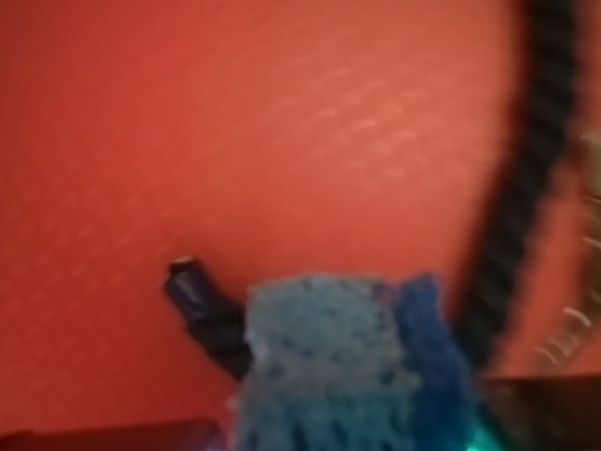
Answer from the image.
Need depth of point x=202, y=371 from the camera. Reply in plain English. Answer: Point x=202, y=371 has a depth from the camera of 17.8 centimeters.
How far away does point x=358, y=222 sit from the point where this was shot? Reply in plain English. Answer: The scene depth at point x=358, y=222 is 17.5 centimeters.
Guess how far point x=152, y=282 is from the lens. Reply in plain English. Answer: Looking through the camera, point x=152, y=282 is about 17.7 centimeters away.
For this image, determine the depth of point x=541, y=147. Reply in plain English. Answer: Along the camera's viewing axis, point x=541, y=147 is 17.0 centimeters out.
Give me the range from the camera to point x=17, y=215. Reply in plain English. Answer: The camera sees point x=17, y=215 at a depth of 17.8 centimeters.
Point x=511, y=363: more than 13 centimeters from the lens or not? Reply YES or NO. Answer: YES
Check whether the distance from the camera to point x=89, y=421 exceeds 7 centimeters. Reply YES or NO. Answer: YES
